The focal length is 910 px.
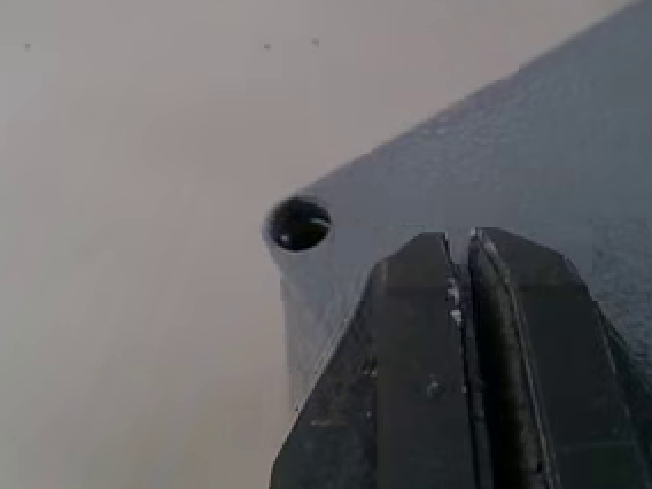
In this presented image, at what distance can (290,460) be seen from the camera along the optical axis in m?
0.068

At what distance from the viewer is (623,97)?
111 mm

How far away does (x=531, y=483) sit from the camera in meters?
0.062

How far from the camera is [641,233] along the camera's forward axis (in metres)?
0.104

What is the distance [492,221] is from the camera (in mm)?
105

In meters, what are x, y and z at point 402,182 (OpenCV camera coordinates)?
(0.009, -0.008, 0.110)

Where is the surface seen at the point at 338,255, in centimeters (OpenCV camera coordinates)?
(0.2, 0.1, 10.6)

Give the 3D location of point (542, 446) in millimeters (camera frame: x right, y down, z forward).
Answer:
(15, 14, 63)

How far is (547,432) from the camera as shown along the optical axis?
0.207 feet

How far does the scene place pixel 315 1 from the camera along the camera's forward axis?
0.684ft

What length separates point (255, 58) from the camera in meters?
0.199

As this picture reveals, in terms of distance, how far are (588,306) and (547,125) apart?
0.126 feet

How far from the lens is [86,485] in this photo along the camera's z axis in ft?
0.485
